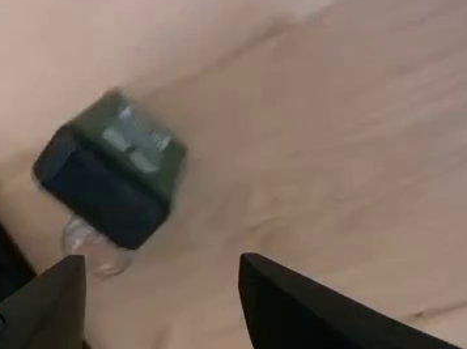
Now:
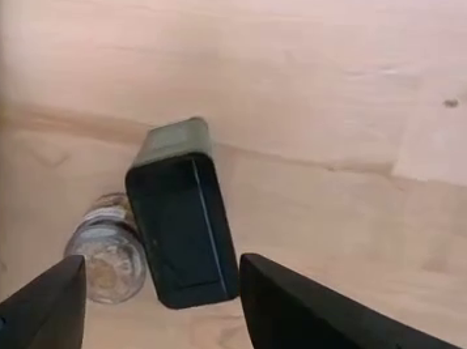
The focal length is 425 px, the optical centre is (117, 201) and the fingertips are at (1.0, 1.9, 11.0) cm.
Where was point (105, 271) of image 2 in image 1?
[102, 252]
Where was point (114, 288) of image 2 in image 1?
[115, 259]
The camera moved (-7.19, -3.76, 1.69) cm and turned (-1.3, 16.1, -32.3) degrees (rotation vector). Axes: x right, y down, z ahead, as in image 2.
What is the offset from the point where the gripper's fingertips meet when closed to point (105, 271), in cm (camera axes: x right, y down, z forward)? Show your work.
In image 1: (102, 252)
Lens distortion: small
With the camera's turn undone = (102, 252) rotated by (1.3, -16.1, 32.3) degrees = (-40, 194)
Parallax in x = -40 - 105 = -145 px
Pixels from centre = -40 - 117 = -157 px
Depth = (focal length * move right - pixels from centre * move ahead) / parallax = (425 * (-7.19) - (-157) * 1.69) / (-145) = (-3055.75 - (-265.33)) / (-145) = -2790.42 / (-145) = 19.2 cm
Right of the camera = (x - centre x) * depth / focal length = (105 - 117) * 19.2 / 425 = -0.5 cm
Down from the camera = (y - centre y) * depth / focal length = (271 - 201) * 19.2 / 425 = 3.2 cm
From the fingertips = (right, down, depth) - fingertips = (-0.5, 3.2, 19.2) - (1.0, 1.9, 11.0) = (-1.5, 1.3, 8.2) cm
Would the fingertips close on that exact spot? no
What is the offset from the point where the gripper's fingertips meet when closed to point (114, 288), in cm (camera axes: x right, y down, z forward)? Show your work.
In image 1: (115, 259)
Lens distortion: small
With the camera's turn undone = (115, 259) rotated by (1.3, -16.1, 32.3) degrees = (-31, 208)
Parallax in x = -31 - 114 = -145 px
Pixels from centre = -31 - 117 = -148 px
Depth = (focal length * move right - pixels from centre * move ahead) / parallax = (425 * (-7.19) - (-148) * 1.69) / (-145) = (-3055.75 - (-250.12)) / (-145) = -2805.63 / (-145) = 19.3 cm
Right of the camera = (x - centre x) * depth / focal length = (114 - 117) * 19.3 / 425 = -0.1 cm
Down from the camera = (y - centre y) * depth / focal length = (288 - 201) * 19.3 / 425 = 4.0 cm
From the fingertips = (right, down, depth) - fingertips = (-0.1, 4.0, 19.3) - (1.0, 1.9, 11.0) = (-1.1, 2.1, 8.3) cm
Would the fingertips close on that exact spot? no
